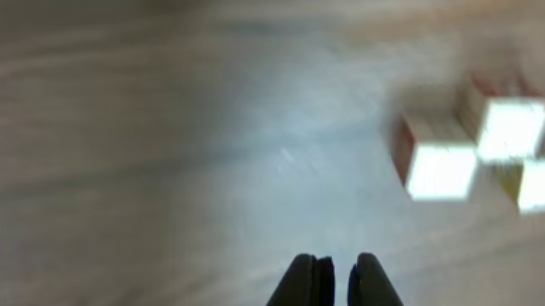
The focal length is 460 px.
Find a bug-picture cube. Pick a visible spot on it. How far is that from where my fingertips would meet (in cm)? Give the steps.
Where the fingertips would meet: at (320, 278), depth ≈ 9.5 cm
Bug-picture cube: at (434, 153), depth ≈ 21.9 cm
Ahead = object depth − fingertip depth = 21.9 − 9.5 = 12.4 cm
Right of the fingertips ≈ 5.3 cm
Down from the fingertips ≈ -1.6 cm
Distance = √(ahead² + right² + down²) = √(12.4² + 5.3² + (-1.6)²) = 13.6 cm
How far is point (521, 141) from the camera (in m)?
0.222
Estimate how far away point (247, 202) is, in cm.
25.8
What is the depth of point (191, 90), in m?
0.218
